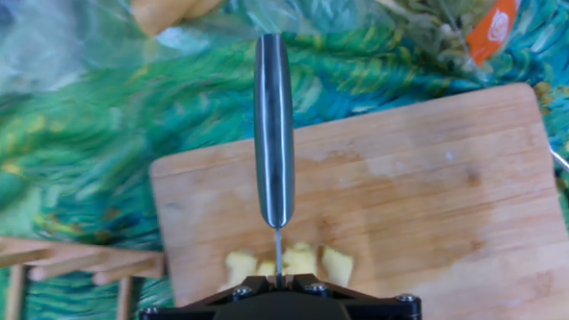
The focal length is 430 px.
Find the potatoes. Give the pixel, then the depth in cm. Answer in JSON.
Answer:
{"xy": [299, 261], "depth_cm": 33.9}

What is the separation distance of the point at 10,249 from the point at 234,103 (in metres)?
0.227

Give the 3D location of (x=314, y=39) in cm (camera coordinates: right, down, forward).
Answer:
(2.6, -10.6, 38.4)

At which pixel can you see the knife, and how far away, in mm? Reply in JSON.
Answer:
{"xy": [272, 132], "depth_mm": 167}

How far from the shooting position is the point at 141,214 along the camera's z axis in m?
0.376

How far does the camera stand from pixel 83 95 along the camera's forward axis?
38.4 cm

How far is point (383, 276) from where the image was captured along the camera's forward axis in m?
0.362

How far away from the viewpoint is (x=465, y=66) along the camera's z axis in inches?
14.47

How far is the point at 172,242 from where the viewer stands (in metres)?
0.364

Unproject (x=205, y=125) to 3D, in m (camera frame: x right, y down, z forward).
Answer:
(-0.069, -0.030, 0.383)

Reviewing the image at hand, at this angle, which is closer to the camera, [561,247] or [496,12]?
[496,12]

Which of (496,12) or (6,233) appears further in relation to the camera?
(6,233)

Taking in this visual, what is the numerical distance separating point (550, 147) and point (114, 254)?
0.374 metres

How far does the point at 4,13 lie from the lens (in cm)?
36.8

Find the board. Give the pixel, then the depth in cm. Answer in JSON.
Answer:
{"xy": [434, 199], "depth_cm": 36.3}

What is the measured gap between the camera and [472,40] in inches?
13.42

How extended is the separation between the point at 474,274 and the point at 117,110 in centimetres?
33.3

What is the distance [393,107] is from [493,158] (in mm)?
92

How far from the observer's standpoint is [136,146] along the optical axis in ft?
1.239
